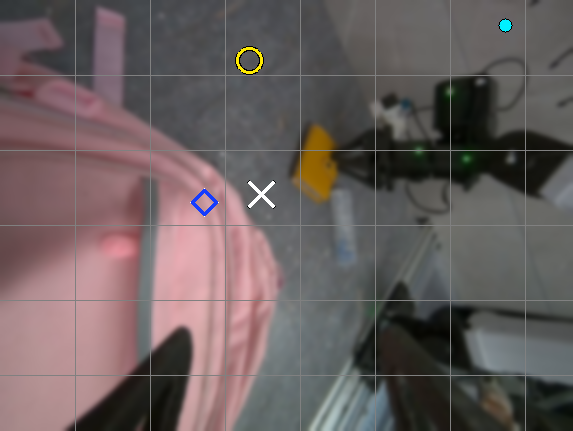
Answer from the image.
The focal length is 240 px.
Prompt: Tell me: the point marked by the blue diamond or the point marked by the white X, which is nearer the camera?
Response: the point marked by the blue diamond

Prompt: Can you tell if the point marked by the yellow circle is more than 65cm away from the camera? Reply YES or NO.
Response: NO

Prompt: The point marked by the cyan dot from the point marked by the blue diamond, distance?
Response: 56.0cm

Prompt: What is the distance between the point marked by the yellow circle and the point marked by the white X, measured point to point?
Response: 20.1cm

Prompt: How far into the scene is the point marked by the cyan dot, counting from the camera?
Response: 39.3cm

